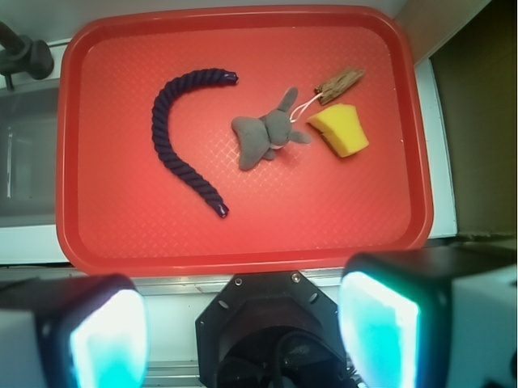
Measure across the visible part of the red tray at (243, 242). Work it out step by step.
Actual size ≈ 40.9 cm
Opposite edges: (59, 149), (422, 131)
Apparent size = sqrt((422 - 59)^2 + (149 - 131)^2) = 363 px
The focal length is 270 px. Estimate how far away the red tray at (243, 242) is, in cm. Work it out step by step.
Depth = focal length * actual size / apparent size = 270 * 40.9 / 363 = 30.4 cm
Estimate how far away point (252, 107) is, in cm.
30.7
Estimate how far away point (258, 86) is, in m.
0.309
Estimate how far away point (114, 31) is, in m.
0.310
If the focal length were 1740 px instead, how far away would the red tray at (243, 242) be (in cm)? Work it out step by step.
Depth = focal length * actual size / apparent size = 1740 * 40.9 / 363 = 196.0 cm
